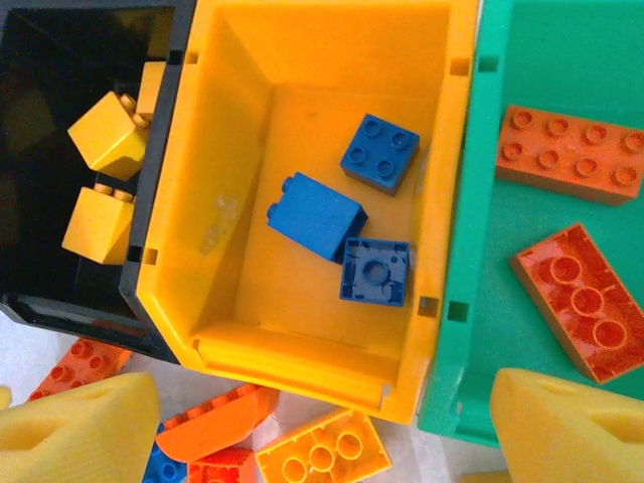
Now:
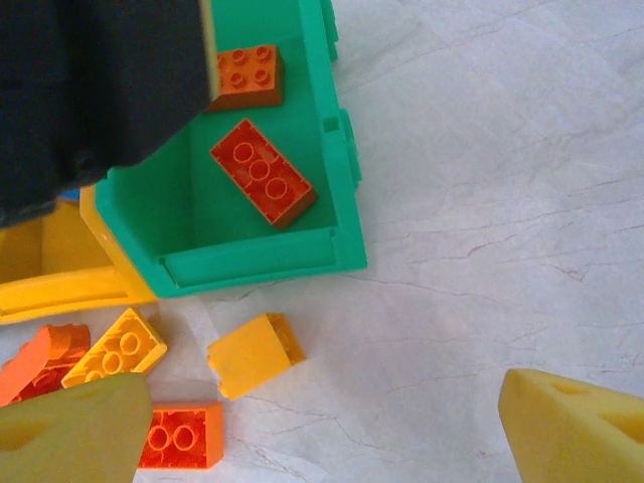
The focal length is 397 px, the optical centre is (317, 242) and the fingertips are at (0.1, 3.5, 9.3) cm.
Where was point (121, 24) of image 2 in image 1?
out of view
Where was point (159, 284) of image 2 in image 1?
[435, 421]
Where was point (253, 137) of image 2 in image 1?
[585, 253]
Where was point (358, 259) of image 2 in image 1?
out of view
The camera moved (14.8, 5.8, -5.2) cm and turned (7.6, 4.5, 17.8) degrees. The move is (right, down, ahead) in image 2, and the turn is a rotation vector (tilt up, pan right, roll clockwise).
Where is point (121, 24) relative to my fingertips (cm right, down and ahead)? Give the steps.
Match in image 1: out of view, so can't triangulate
Depth: about 7.5 cm
Right of the camera = (x - centre x) * depth / focal length = (121 - 317) * 7.5 / 397 = -3.7 cm
Down from the camera = (y - centre y) * depth / focal length = (24 - 242) * 7.5 / 397 = -4.1 cm
From the fingertips = (right, down, depth) - fingertips = (-3.7, -4.1, 7.5) - (0.1, 3.5, 9.3) = (-3.8, -7.6, -1.8) cm
Between the fingers? no
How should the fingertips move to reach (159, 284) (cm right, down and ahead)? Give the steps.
Match in image 1: (435, 421)
Lens distortion: small
With the camera's turn undone = (435, 421) rotated by (-7.6, -4.5, -17.8) degrees = (467, 439)
Shift in x = 467 - 159 = 308 px
Pixels from centre = 467 - 317 = 150 px
Depth = (focal length * move right - pixels from centre * move ahead) / shift = (397 * 14.8 - 150 * (-5.2)) / 308 = (5875.6 - (-780)) / 308 = 6655.6 / 308 = 21.6 cm
Right of the camera = (x - centre x) * depth / focal length = (159 - 317) * 21.6 / 397 = -8.6 cm
Down from the camera = (y - centre y) * depth / focal length = (284 - 242) * 21.6 / 397 = 2.3 cm
From the fingertips = (right, down, depth) - fingertips = (-8.6, 2.3, 21.6) - (0.1, 3.5, 9.3) = (-8.7, -1.2, 12.3) cm
Between the fingers? no
